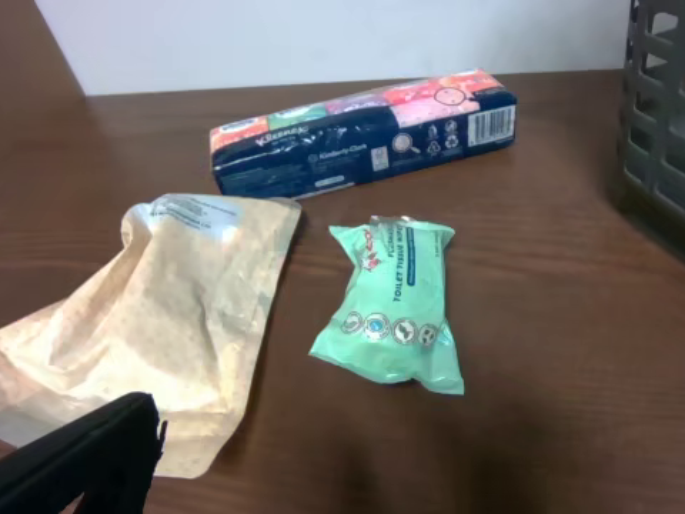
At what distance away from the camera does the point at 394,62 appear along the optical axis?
576 mm

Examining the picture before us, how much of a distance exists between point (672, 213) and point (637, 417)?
14.7cm

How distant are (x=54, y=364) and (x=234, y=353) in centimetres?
9.3

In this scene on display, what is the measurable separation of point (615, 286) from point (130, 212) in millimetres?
323

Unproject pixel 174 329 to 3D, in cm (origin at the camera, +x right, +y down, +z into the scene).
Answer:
(-9.6, 4.2, 27.7)

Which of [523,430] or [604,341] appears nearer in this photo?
[523,430]

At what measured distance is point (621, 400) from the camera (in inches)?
9.09

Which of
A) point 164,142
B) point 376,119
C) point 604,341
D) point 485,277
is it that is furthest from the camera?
point 164,142

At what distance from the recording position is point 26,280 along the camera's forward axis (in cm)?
39.0

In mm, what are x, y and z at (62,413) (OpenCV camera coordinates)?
(-146, 82, 254)

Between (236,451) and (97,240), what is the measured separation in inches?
10.10

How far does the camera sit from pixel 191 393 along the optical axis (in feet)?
0.86

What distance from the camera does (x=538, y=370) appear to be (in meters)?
0.25

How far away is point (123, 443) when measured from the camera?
84mm

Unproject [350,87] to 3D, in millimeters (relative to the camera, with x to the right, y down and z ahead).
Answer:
(11, -213, 585)

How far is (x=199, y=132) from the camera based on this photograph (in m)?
0.55

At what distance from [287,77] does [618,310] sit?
0.50 meters

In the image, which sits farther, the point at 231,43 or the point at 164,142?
the point at 231,43

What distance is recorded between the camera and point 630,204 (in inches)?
13.30

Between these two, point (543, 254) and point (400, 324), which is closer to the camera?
point (400, 324)

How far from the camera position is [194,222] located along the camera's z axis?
326mm

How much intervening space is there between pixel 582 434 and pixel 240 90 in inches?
22.61

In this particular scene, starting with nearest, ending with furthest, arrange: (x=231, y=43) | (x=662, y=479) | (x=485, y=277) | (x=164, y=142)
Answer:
(x=662, y=479)
(x=485, y=277)
(x=164, y=142)
(x=231, y=43)
